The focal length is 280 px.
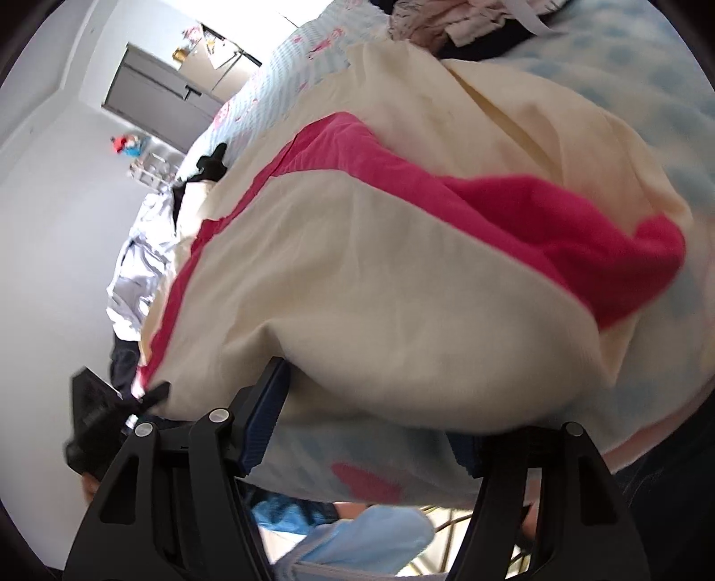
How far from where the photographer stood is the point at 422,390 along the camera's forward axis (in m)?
0.072

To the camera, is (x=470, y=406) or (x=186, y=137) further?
(x=186, y=137)

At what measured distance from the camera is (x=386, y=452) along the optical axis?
9.6 centimetres

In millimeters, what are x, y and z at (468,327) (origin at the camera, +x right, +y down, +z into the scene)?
(33, 10, 73)

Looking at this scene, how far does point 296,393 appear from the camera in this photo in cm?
11.1

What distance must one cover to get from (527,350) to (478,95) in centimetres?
16.3

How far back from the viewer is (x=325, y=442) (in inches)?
4.45

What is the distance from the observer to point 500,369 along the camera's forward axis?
63mm

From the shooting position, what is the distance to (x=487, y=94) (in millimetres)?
127

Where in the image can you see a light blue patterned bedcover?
(634, 349)

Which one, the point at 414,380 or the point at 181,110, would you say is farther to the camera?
the point at 181,110

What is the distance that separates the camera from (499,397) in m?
0.061

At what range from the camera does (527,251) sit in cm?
6.9

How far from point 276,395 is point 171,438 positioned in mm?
43

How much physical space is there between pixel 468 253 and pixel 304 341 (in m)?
0.064

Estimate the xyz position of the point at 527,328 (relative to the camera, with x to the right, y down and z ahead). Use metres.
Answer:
(0.046, 0.009, 0.062)

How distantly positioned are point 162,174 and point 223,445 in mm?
3231

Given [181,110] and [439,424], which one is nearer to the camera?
[439,424]
